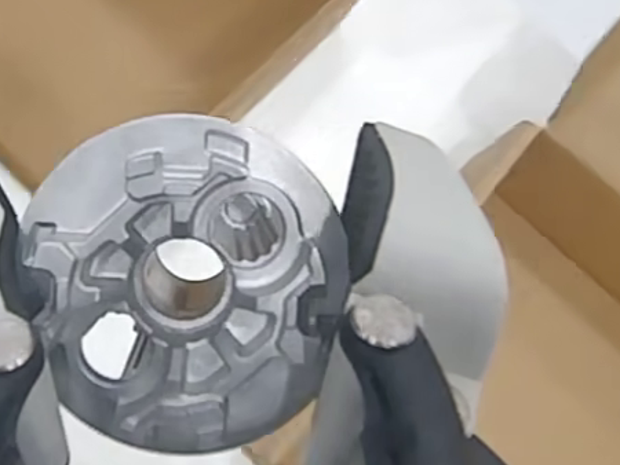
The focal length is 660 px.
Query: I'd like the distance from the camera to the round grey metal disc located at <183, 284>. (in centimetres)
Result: 10.2 cm
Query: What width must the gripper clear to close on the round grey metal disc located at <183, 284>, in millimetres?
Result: 49 mm
